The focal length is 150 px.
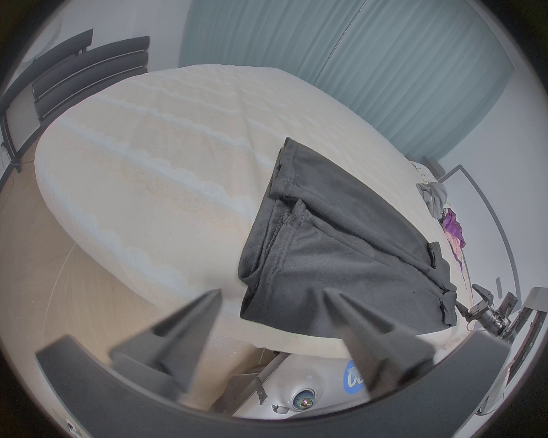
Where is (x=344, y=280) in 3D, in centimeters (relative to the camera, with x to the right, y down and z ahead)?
(6.5, 5.5, 12.0)

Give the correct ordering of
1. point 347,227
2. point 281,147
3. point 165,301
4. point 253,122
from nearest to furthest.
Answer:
1. point 165,301
2. point 347,227
3. point 281,147
4. point 253,122

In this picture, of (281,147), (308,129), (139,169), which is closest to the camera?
(139,169)

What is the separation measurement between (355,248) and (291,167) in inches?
4.30

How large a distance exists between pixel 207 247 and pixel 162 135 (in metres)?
0.135

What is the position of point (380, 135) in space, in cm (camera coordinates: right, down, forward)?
(81.4, -64.1, 87.7)

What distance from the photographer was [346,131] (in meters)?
0.406

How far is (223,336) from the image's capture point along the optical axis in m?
0.083

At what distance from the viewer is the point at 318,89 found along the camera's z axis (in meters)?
0.825

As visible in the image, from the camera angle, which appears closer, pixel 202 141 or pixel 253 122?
pixel 202 141

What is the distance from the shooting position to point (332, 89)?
3.530 ft

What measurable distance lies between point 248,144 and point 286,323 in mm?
184

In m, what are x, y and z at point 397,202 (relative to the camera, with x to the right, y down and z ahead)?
(0.305, -0.042, 0.294)

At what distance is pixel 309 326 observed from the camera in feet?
0.318

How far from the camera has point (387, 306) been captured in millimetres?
130

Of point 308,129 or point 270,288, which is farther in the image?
point 308,129

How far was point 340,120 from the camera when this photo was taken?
1.520 ft

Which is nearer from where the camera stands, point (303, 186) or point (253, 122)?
point (303, 186)

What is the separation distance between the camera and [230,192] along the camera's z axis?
0.125 meters

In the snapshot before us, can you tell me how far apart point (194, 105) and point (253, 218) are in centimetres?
21.2

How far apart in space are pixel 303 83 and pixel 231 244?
1.102m

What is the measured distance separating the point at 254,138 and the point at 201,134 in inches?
2.69

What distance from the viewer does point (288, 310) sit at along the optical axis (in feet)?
0.312
